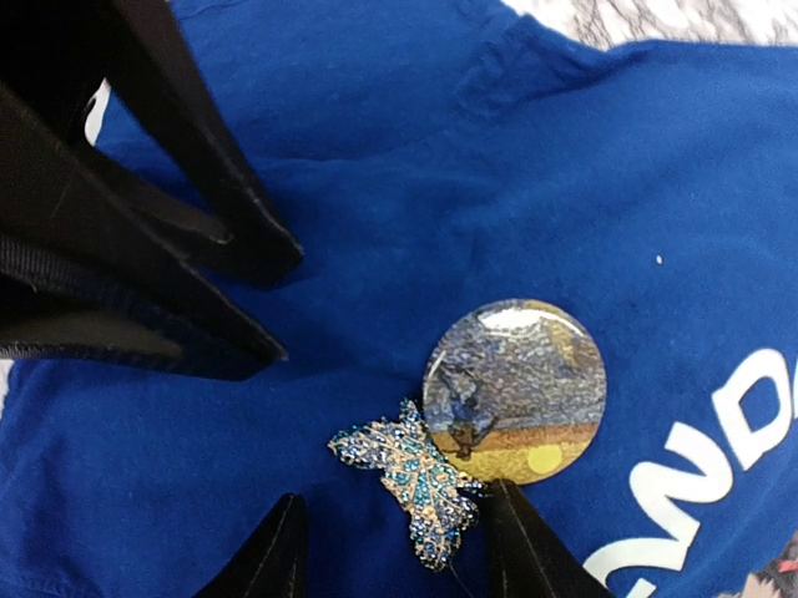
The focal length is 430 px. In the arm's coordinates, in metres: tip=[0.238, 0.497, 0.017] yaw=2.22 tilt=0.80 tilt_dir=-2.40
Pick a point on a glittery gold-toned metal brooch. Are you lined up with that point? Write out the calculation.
Glittery gold-toned metal brooch: pixel (419, 476)
Where the gripper would land if it went straight down: (393, 514)
Gap right in the image ≈ 0.006 m
Gap up in the image ≈ 0.010 m
Image right, in the arm's axes = (cos(yaw), sin(yaw)) = (cos(2.22), sin(2.22)) = (-0.605, 0.797)
Image up, in the arm's axes = (-sin(yaw), cos(yaw)) = (-0.797, -0.605)
Move = gap right × image right + gap up × image up = 0.006 × (-0.605, 0.797) + 0.010 × (-0.797, -0.605) = (-0.012, -0.001) m
New position = tip + move = (0.238, 0.497) + (-0.012, -0.001) = (0.226, 0.496) m
Length of the move = √((-0.012)² + (-0.001)²) = 0.012 m
Lined up (within 0.02 m)? 0.012 < 0.02, so yes
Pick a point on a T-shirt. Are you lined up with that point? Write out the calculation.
T-shirt: pixel (458, 158)
Where the gripper would land if it went straight down: (393, 514)
Gap right in the image ≈ 0.021 m
Gap up in the image ≈ 0.096 m
Image right, in the arm's axes = (cos(yaw), sin(yaw)) = (cos(2.22), sin(2.22)) = (-0.605, 0.797)
Image up, in the arm's axes = (-sin(yaw), cos(yaw)) = (-0.797, -0.605)
Move = gap right × image right + gap up × image up = 0.021 × (-0.605, 0.797) + 0.096 × (-0.797, -0.605) = (-0.089, -0.041) m
New position = tip + move = (0.238, 0.497) + (-0.089, -0.041) = (0.149, 0.456) m
Length of the move = √((-0.089)² + (-0.041)²) = 0.098 m
Lined up (within 0.02 m)? 0.098 ≥ 0.02, so no
